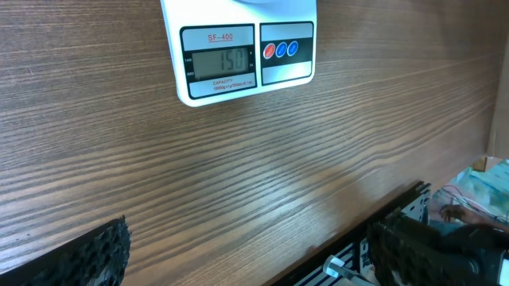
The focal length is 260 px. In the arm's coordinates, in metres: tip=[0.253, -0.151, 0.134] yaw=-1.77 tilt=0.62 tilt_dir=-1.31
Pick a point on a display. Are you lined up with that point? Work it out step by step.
Display: pixel (221, 63)
Spot straight below the gripper: (159, 153)
Gap right in the picture ≈ 0.050 m
Gap up in the picture ≈ 0.075 m
Picture right, in the arm's axes = (cos(yaw), sin(yaw)) = (cos(-1.77), sin(-1.77)) = (-0.198, -0.980)
Picture up, in the arm's axes = (-sin(yaw), cos(yaw)) = (0.980, -0.198)
Move = gap right · picture right + gap up · picture up = 0.050 · (-0.198, -0.980) + 0.075 · (0.980, -0.198) = (0.064, -0.064) m
New position = tip + move = (0.253, -0.151) + (0.064, -0.064) = (0.317, -0.215) m
Distance to move = √(0.064² + (-0.064)²) = 0.091 m
Lined up (within 0.02 m)? 0.091 ≥ 0.02, so no
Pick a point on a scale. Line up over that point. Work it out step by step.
Scale: pixel (242, 40)
Spot straight below the gripper: (159, 153)
Gap right in the picture ≈ 0.070 m
Gap up in the picture ≈ 0.095 m
Picture right, in the arm's axes = (cos(yaw), sin(yaw)) = (cos(-1.77), sin(-1.77)) = (-0.198, -0.980)
Picture up, in the arm's axes = (-sin(yaw), cos(yaw)) = (0.980, -0.198)
Move = gap right · picture right + gap up · picture up = 0.070 · (-0.198, -0.980) + 0.095 · (0.980, -0.198) = (0.079, -0.087) m
New position = tip + move = (0.253, -0.151) + (0.079, -0.087) = (0.332, -0.238) m
Distance to move = √(0.079² + (-0.087)²) = 0.118 m
Lined up to begin with (within 0.02 m)? 0.118 ≥ 0.02, so no
